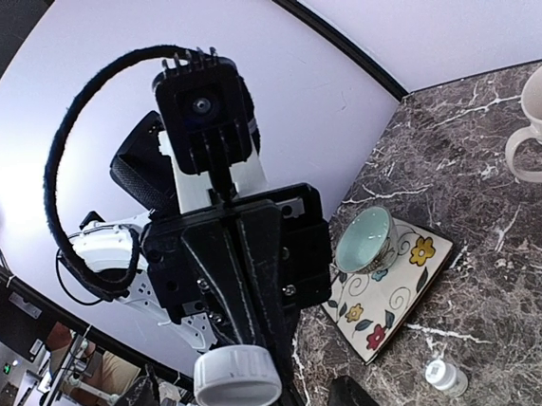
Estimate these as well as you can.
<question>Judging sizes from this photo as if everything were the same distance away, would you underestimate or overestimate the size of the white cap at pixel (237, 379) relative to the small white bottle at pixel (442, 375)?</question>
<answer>overestimate</answer>
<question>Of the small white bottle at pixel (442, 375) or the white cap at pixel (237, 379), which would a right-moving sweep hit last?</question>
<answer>the small white bottle</answer>
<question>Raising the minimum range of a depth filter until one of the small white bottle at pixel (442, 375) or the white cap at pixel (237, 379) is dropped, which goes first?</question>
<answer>the white cap</answer>
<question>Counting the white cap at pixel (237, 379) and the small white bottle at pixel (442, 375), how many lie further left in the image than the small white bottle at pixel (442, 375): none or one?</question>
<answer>one</answer>
